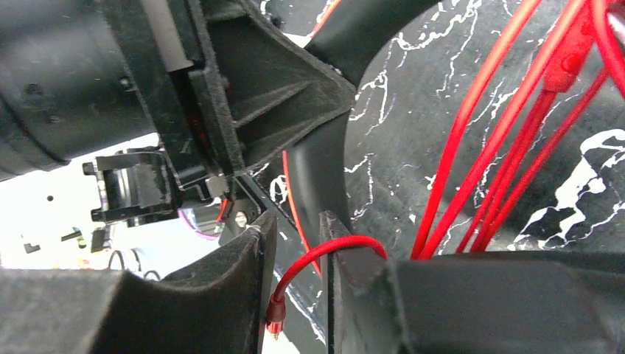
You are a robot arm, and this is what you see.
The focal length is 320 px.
Tell me how far into the scene pixel (293, 76) sits, measured from the camera. Measure in mm. Answer in a sentence. Its depth is about 143 mm.
Tell me how far into the scene pixel (517, 51) sits, measured from the camera. Measure in mm. Answer in a sentence. Its depth is about 194 mm.
Tell me how far into the scene pixel (423, 144) sits, measured from the camera. Measure in mm. Answer in a sentence. Its depth is about 241 mm.
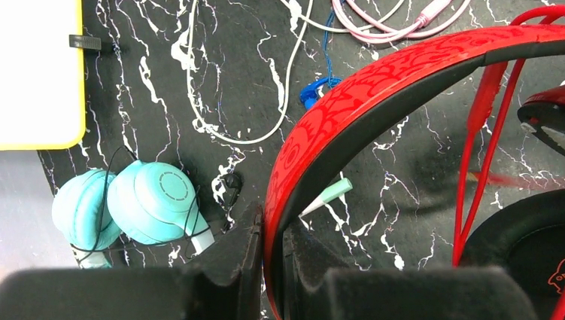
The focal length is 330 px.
Tell me how far into the scene pixel (457, 17) sits, measured from the camera. Measure in mm. Answer in a sentence. Its depth is about 267 mm.
Tell me how far into the scene pixel (281, 59) sits, measured from the camera. Measure in mm. Answer in a sentence. Its depth is about 316 mm.
Tell me how far into the scene pixel (9, 221) sits, measured from the camera. Measure in mm. Answer in a sentence. Its depth is about 400 mm.
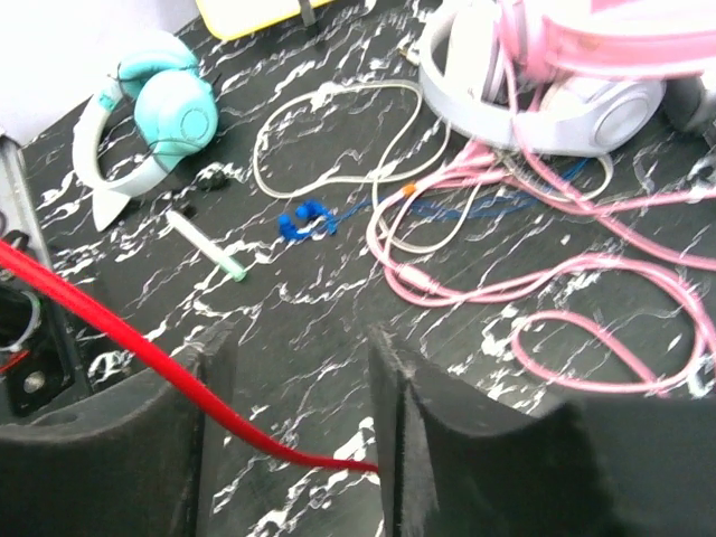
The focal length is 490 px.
Tell me how far into the scene pixel (175, 114) sits, measured from the camera. Measure in mm. Answer in a sentence. Its depth is about 472 mm.
Tell me how far into the scene pixel (714, 214) sits, measured from the camera. Measure in mm. Answer in a sentence. Its depth is about 374 mm.
Tell me how far into the scene pixel (168, 501) sits, measured from the camera. Measure in mm. Answer in a sentence. Its depth is about 82 mm.
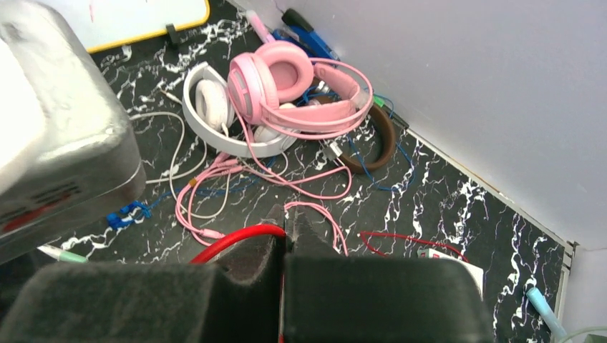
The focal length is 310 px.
Tell me how far into the scene pixel (588, 68) sits, measured from the camera. Measure in mm. Answer in a sentence. Its depth is about 436 mm.
Tell me how far into the scene pixel (504, 66) sits, measured from the camera. Measure in mm. Answer in a sentence. Its depth is about 491 mm.
Tell me how far into the scene pixel (399, 244) sits, measured from the camera. Measure in mm. Answer in a sentence. Its depth is about 549 mm.
